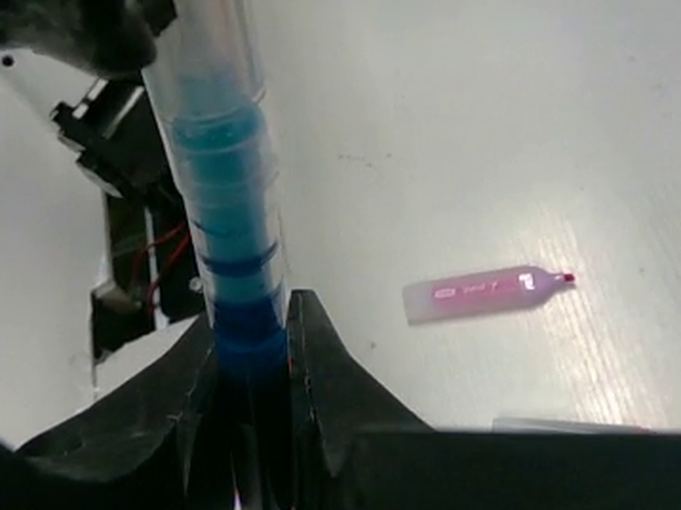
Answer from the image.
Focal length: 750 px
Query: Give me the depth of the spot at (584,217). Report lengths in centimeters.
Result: 47.4 cm from the camera.
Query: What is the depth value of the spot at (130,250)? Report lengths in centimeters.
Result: The spot at (130,250) sits about 57.2 cm away.
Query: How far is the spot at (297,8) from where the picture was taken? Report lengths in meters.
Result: The spot at (297,8) sits about 0.615 m away.
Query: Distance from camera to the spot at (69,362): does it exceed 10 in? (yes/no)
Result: Yes.
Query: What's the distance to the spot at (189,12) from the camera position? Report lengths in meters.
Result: Its depth is about 0.068 m.
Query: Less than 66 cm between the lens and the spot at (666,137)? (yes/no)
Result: Yes.
